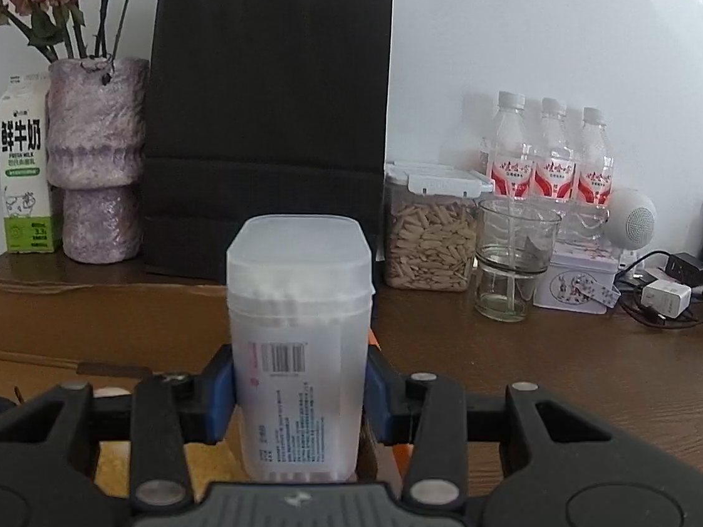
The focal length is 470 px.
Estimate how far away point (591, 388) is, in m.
0.309
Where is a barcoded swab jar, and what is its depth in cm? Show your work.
Location: (299, 331)
Edges: (232, 348), (367, 348)
Span in pixels = 367 - 232 = 135 px
True span ≈ 3.4 cm
Distance from the camera = focal length · true span / span in pixels = 470 · 3.4 / 135 = 11.8 cm
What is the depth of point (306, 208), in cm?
47.5
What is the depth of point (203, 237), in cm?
49.2
